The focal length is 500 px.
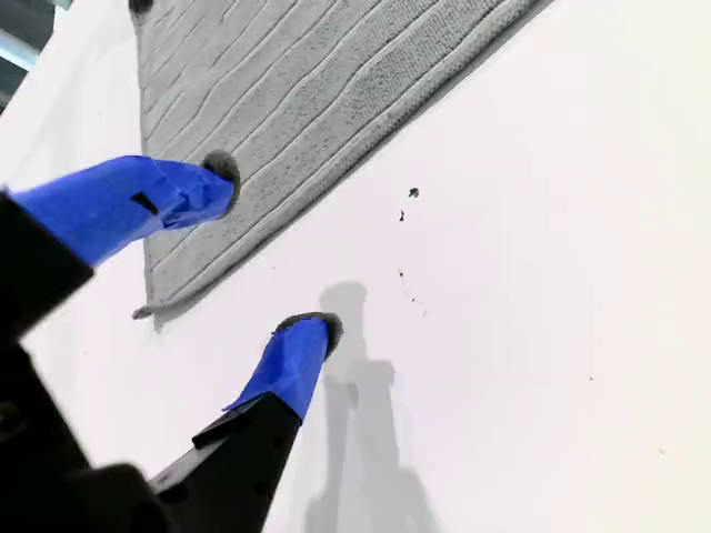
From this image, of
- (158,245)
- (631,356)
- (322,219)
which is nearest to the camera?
(631,356)

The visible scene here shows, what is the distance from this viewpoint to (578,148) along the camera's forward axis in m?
0.128

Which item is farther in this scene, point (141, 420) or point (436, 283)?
point (141, 420)

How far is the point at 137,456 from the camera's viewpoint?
0.193m

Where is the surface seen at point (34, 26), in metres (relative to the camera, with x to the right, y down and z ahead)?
(-1.153, -0.854, 1.775)

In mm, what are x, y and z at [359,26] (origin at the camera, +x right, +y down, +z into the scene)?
(0, -92, 194)

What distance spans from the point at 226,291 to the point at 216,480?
12.2cm

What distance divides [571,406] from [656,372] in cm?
1.9

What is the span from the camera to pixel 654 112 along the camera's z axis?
0.392 ft

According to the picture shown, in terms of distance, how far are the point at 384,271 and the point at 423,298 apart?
0.017m

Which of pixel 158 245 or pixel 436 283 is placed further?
pixel 158 245

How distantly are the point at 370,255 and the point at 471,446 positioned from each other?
0.211 feet

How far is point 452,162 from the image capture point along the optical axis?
0.495 ft

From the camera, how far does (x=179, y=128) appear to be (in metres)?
0.265

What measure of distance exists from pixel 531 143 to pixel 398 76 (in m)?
0.058

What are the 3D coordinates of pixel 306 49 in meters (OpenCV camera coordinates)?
(-0.023, -0.091, 0.212)

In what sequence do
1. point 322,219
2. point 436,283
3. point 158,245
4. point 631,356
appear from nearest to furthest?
point 631,356 < point 436,283 < point 322,219 < point 158,245

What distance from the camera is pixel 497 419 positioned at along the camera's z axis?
12.0 centimetres

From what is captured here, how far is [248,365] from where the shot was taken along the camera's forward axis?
0.174m

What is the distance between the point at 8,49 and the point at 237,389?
211.7 centimetres

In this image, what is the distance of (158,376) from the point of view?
0.203 meters

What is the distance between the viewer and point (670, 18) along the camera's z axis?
0.123 metres
